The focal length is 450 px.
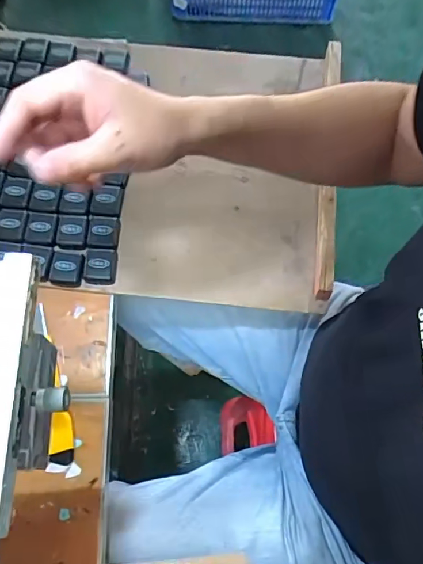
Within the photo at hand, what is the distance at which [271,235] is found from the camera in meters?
0.61

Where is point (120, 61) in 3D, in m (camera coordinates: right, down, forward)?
(-0.129, -0.311, 0.695)

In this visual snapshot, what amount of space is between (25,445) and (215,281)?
30.2cm

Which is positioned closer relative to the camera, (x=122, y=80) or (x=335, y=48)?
(x=122, y=80)

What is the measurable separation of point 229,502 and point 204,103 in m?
0.42

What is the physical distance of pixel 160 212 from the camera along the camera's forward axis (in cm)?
58.8

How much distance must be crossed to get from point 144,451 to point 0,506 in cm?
91.7

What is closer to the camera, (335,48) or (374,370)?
(374,370)

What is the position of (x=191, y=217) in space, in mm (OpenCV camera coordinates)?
(-25, -81, 600)

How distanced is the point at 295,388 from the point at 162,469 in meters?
0.70

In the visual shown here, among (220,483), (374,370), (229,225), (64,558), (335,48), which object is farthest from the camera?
(335,48)

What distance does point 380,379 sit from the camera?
31.9cm

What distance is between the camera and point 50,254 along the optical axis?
0.57 m

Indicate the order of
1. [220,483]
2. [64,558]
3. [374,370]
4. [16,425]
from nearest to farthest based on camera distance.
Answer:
[16,425] → [374,370] → [64,558] → [220,483]

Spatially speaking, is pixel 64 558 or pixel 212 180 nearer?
pixel 64 558

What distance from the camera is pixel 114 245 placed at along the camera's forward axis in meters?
0.57

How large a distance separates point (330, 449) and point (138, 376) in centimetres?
81.5

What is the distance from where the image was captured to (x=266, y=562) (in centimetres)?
46.4

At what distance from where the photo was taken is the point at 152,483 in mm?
558

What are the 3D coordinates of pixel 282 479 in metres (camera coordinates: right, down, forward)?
(0.088, 0.243, 0.535)

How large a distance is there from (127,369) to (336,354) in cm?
79.6

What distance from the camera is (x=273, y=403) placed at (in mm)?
632

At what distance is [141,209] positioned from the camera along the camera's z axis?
1.899ft
